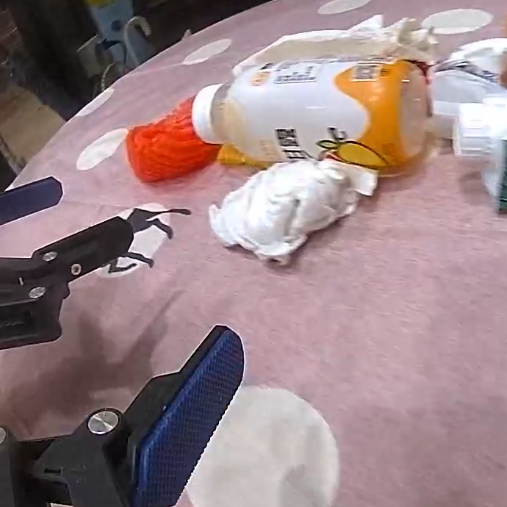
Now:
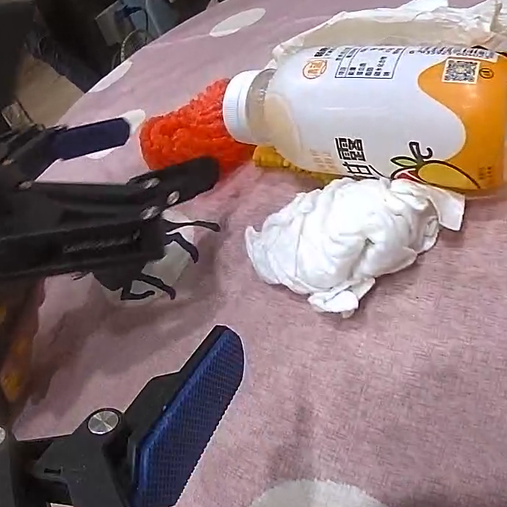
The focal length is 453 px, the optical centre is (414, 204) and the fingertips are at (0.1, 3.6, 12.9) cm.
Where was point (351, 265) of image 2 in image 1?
[285, 221]
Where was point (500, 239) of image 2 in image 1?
[406, 203]
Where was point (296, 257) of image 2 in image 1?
[245, 220]
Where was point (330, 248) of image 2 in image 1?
[269, 208]
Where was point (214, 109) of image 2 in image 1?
[186, 117]
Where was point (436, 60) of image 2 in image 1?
[349, 66]
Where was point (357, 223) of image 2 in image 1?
[288, 187]
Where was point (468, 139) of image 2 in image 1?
[371, 122]
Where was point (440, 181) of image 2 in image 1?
[357, 159]
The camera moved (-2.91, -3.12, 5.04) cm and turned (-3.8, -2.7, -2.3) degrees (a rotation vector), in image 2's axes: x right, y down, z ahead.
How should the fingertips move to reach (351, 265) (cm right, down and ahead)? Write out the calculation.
Match in image 1: (285, 221)
Lens distortion: small
With the camera's turn undone = (285, 221) rotated by (3.8, 2.7, 2.3) degrees = (308, 186)
Shift in y = 186 - 265 = -79 px
Pixels from centre = 186 - 204 = -18 px
Depth = (focal length * move down - pixels from centre * move ahead) / shift = (453 * (-3.12) - (-18) * 5.04) / (-79) = (-1413.36 - (-90.72)) / (-79) = -1322.64 / (-79) = 16.7 cm
Right of the camera = (x - centre x) * depth / focal length = (351 - 414) * 16.7 / 453 = -2.3 cm
Down from the camera = (y - centre y) * depth / focal length = (265 - 204) * 16.7 / 453 = 2.2 cm
Offset = (right, down, depth) - fingertips = (-2.3, 2.2, 16.7) - (0.1, 3.6, 12.9) = (-2.4, -1.4, 3.8) cm
Would the fingertips close on that exact spot? no
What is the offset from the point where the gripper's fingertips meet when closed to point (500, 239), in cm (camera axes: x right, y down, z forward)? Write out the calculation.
Match in image 1: (406, 203)
Lens distortion: small
With the camera's turn undone = (406, 203) rotated by (3.8, 2.7, 2.3) degrees = (428, 173)
Shift in x = 428 - 500 = -72 px
Pixels from centre = 428 - 414 = 14 px
Depth = (focal length * move right - pixels from centre * move ahead) / shift = (453 * (-2.91) - 14 * 5.04) / (-72) = (-1318.23 - 70.56) / (-72) = -1388.79 / (-72) = 19.3 cm
Right of the camera = (x - centre x) * depth / focal length = (500 - 414) * 19.3 / 453 = 3.7 cm
Down from the camera = (y - centre y) * depth / focal length = (239 - 204) * 19.3 / 453 = 1.5 cm
Offset = (right, down, depth) - fingertips = (3.7, 1.5, 19.3) - (0.1, 3.6, 12.9) = (3.6, -2.1, 6.4) cm
Would the fingertips close on that exact spot? no
